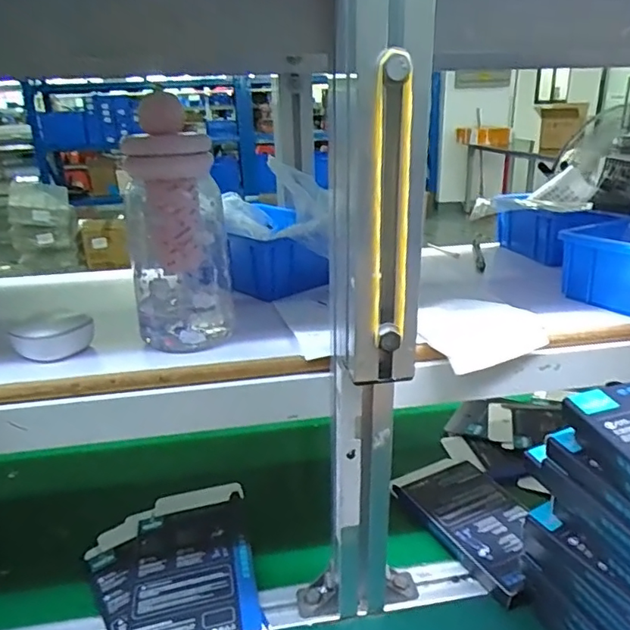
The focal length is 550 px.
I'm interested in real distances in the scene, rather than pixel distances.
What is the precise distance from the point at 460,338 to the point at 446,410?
34.6cm

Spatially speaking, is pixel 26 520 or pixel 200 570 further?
pixel 26 520

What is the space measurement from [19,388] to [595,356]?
0.458m

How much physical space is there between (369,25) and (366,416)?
253 millimetres

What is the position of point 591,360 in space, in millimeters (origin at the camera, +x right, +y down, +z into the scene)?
(235, 38, 471)

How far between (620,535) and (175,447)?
1.614ft

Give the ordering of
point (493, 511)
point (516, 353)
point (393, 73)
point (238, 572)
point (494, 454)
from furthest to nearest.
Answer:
1. point (494, 454)
2. point (493, 511)
3. point (238, 572)
4. point (516, 353)
5. point (393, 73)

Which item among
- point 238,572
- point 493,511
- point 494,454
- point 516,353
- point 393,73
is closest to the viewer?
point 393,73

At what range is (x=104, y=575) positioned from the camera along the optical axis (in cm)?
51.9

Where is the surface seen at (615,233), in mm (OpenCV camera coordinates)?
(305, -83, 562)

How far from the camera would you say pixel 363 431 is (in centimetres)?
41.0

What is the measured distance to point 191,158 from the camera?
1.437ft

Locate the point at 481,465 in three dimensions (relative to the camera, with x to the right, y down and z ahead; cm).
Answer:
(19.8, 17.8, 65.7)

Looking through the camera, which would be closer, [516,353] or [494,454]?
[516,353]

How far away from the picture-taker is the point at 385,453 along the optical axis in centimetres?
42.5

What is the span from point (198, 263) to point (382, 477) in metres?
0.225

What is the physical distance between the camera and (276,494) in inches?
29.53

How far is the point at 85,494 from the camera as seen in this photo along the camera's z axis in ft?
2.120

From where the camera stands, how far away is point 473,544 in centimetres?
53.0

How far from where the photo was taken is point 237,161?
67.3 centimetres

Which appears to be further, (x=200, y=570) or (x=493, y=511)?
(x=493, y=511)

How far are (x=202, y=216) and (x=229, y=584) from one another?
12.72 inches

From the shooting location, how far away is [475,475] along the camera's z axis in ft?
2.071
